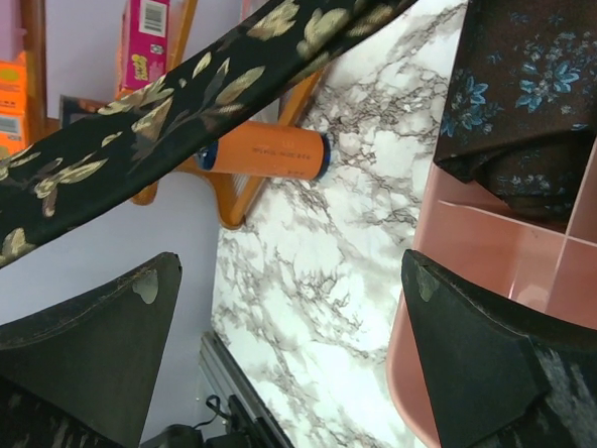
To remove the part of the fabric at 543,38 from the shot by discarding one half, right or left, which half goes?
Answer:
Right.
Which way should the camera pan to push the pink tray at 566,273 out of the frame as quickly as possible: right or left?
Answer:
Left.
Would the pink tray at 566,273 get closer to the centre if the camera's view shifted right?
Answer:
Yes.
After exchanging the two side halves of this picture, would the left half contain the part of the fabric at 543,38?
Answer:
Yes.
